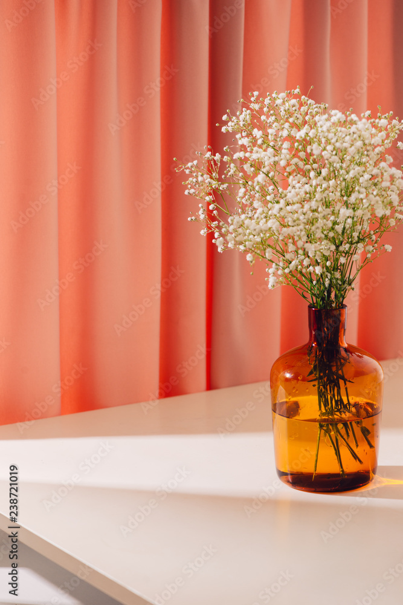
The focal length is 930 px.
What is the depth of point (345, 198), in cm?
118.2
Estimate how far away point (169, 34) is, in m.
1.77
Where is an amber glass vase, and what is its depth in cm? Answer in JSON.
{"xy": [326, 408], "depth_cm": 123.7}
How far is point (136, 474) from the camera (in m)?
1.37
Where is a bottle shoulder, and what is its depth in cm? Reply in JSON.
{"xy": [307, 355], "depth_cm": 125.8}
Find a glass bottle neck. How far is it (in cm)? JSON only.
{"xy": [327, 327], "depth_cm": 123.9}
